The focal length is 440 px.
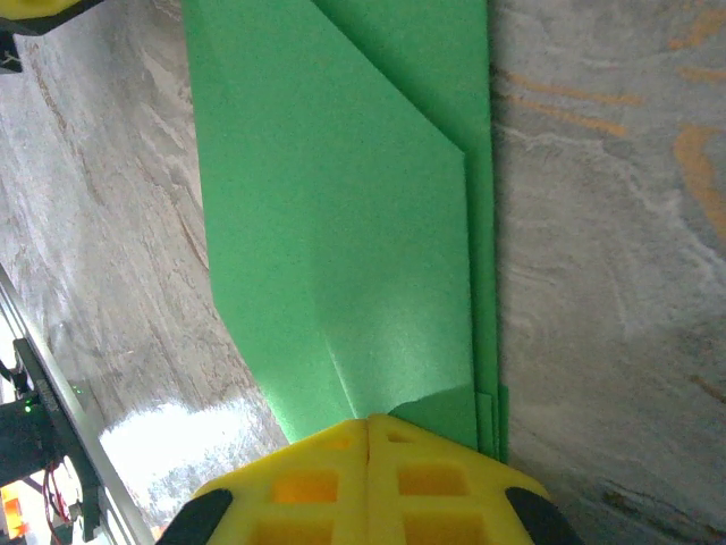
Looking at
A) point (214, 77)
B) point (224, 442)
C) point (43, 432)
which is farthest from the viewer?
point (43, 432)

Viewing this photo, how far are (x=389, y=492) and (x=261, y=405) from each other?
0.244ft

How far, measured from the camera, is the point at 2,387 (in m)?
0.434

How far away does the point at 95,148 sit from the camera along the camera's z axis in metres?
0.190

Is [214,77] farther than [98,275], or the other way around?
[98,275]

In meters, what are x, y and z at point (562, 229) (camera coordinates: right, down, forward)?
(0.028, -0.006, 0.062)

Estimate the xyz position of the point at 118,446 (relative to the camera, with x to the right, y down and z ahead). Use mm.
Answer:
(-140, 99, 250)

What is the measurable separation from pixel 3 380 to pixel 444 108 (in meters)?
0.528

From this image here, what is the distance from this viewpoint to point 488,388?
0.241 feet

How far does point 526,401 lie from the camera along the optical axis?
70 mm

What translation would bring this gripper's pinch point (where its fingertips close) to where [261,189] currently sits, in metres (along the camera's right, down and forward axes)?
(-0.025, -0.055, 0.011)

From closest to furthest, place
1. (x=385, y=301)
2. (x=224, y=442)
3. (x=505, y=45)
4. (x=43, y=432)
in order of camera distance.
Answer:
(x=505, y=45) → (x=385, y=301) → (x=224, y=442) → (x=43, y=432)

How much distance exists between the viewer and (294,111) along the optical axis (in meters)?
0.091

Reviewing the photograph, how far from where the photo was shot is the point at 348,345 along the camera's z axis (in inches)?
3.69

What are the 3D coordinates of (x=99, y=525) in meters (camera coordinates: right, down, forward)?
(-0.197, 0.187, 0.325)

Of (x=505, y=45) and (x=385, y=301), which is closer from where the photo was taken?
(x=505, y=45)

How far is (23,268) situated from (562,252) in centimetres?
43.3

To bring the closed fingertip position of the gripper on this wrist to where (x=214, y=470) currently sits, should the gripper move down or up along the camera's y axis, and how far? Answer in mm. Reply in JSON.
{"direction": "down", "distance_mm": 37}

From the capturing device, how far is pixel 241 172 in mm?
109

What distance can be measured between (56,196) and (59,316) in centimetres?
9.2

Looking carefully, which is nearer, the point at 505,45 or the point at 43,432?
the point at 505,45

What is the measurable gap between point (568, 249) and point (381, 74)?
41 millimetres

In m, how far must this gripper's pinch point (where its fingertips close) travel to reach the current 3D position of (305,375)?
0.023

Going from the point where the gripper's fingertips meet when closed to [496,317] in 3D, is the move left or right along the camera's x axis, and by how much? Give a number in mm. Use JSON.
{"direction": "right", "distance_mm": 20}

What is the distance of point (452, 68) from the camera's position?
66 mm

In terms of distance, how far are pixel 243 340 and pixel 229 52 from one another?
74 millimetres

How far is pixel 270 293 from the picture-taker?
0.110 meters
